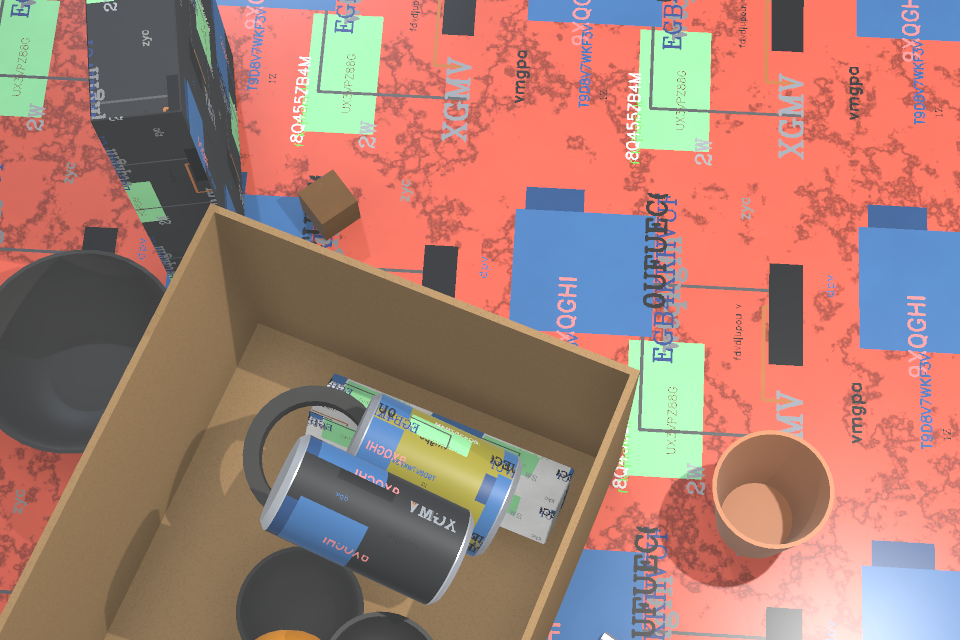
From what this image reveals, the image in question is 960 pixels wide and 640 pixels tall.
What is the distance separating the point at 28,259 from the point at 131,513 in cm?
26.3

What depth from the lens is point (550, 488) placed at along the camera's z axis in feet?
4.117

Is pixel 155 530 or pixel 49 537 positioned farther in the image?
pixel 155 530

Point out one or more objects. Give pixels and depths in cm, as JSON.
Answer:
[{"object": "block", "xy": [329, 204], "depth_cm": 134.8}, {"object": "cup", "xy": [771, 493], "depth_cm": 129.7}]

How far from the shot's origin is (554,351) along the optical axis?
1.121 meters

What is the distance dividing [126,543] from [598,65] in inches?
21.05

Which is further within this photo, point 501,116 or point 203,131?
point 501,116

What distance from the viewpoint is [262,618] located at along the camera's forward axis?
4.146ft

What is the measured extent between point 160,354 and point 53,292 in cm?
22.4

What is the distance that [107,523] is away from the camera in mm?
1174

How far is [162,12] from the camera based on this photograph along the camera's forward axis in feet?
3.599

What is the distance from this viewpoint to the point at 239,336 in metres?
1.311

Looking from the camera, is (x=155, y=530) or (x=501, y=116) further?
(x=501, y=116)

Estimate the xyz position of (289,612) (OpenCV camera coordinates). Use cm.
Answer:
(-13.8, 21.2, 126.9)

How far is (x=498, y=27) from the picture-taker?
1.434m

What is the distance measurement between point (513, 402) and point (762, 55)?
0.377 m

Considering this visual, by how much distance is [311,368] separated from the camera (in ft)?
4.381

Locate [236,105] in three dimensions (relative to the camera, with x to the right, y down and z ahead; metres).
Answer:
(-0.196, -0.173, 1.413)
